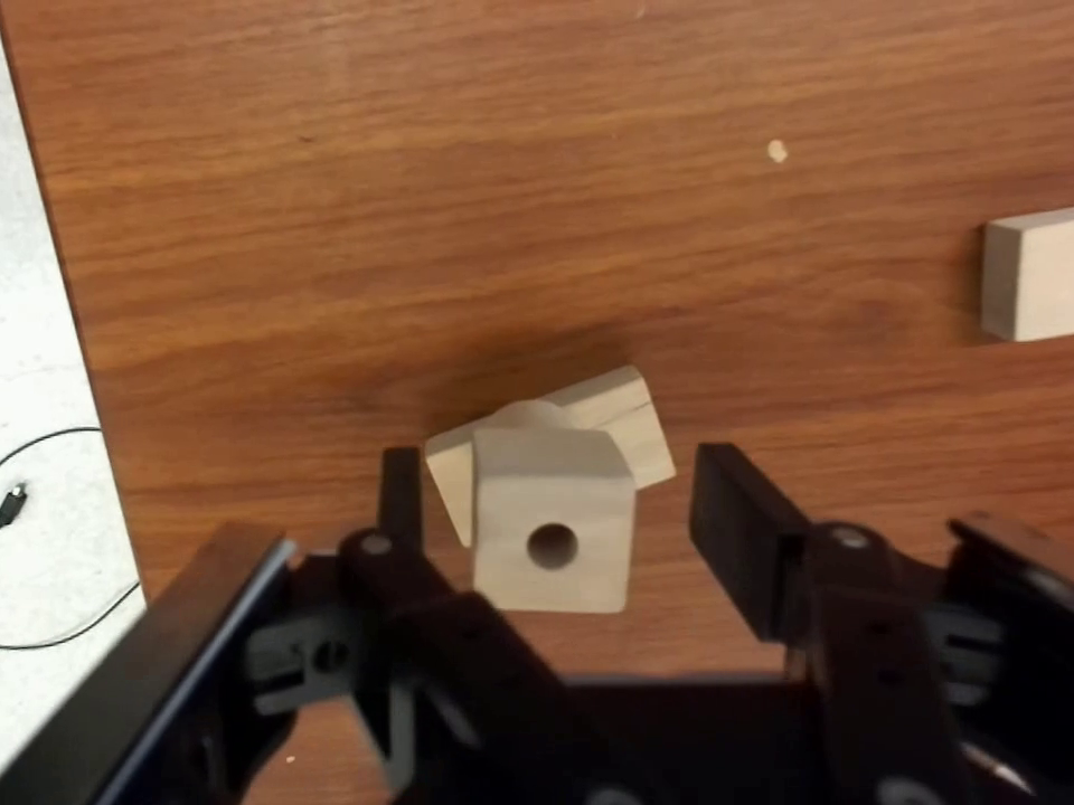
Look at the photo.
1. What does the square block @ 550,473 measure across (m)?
0.030m
